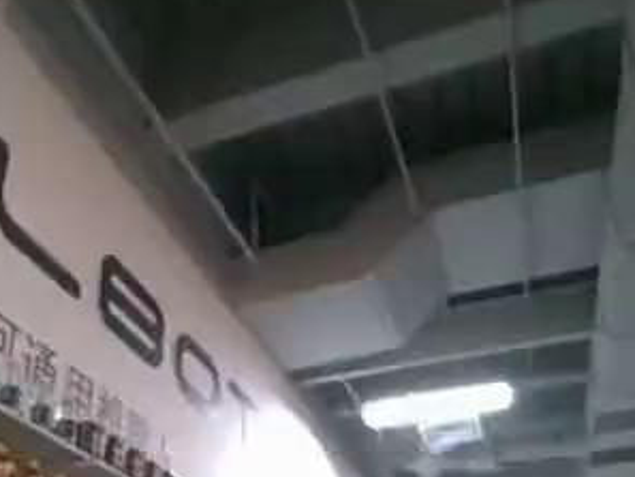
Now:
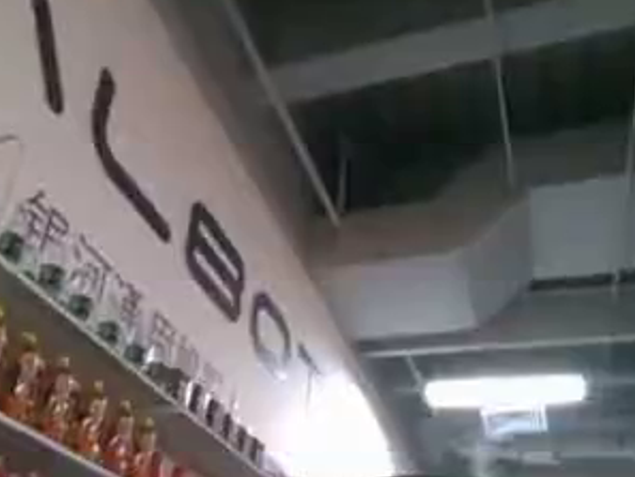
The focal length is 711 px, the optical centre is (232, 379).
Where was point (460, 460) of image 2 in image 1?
[409, 476]
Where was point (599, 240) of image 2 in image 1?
[504, 253]
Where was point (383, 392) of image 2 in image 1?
[324, 417]
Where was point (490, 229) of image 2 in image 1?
[399, 253]
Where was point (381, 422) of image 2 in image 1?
[325, 447]
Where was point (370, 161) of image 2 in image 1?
[282, 197]
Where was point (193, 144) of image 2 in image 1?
[98, 199]
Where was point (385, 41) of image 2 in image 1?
[274, 85]
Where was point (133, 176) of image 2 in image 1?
[36, 237]
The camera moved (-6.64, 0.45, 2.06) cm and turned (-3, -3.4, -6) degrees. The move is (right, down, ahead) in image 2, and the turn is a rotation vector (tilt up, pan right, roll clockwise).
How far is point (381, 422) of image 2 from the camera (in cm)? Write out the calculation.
Match in image 1: (325, 447)
Lens distortion: small
With the camera's turn undone = (325, 447) rotated by (3, 3.4, 6) degrees = (362, 422)
Disparity in x = 362 - 381 = -19 px
Pixels from centre = 362 - 232 = 130 px
Depth = (focal length * move right - pixels from centre * move ahead) / disparity = (711 * (-6.64) - 130 * 2.06) / (-19) = (-4721.04 - 267.8) / (-19) = -4988.84 / (-19) = 262.6 cm
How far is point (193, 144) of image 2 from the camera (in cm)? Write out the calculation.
Match in image 1: (98, 199)
Lens distortion: small
With the camera's turn undone = (98, 199) rotated by (3, 3.4, 6) degrees = (161, 150)
Disparity in x = 161 - 193 = -32 px
Pixels from centre = 161 - 232 = -71 px
Depth = (focal length * move right - pixels from centre * move ahead) / disparity = (711 * (-6.64) - (-71) * 2.06) / (-32) = (-4721.04 - (-146.26)) / (-32) = -4574.78 / (-32) = 143.0 cm
